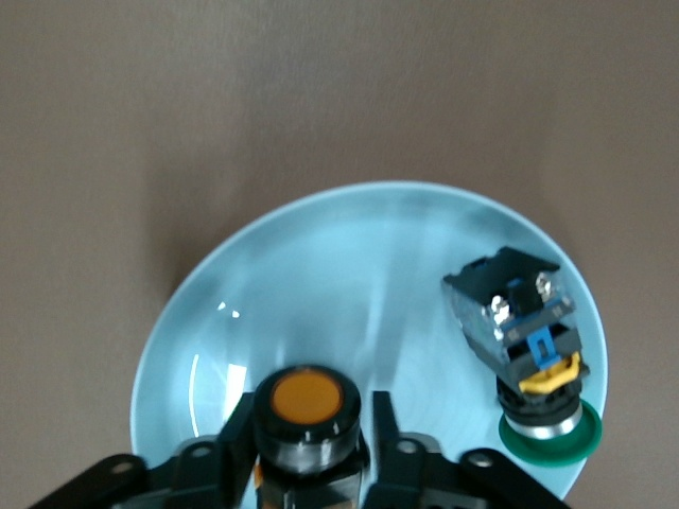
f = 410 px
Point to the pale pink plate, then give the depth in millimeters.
I'd need a view that shows the pale pink plate, and this one doesn't.
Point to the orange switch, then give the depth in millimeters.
(x=306, y=401), 132 mm
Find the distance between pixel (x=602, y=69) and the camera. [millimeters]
153 mm or so.
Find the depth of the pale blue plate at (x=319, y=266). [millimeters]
Roughly 154 mm.
